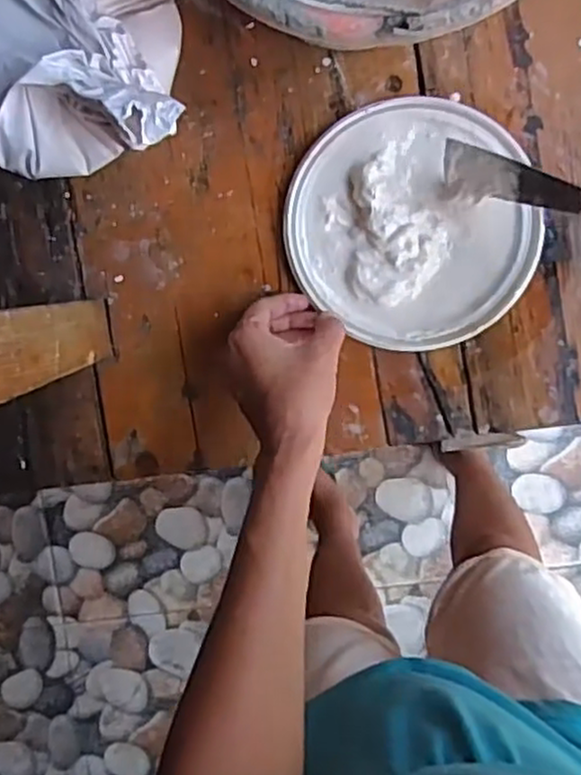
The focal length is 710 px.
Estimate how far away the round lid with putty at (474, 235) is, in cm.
51.5
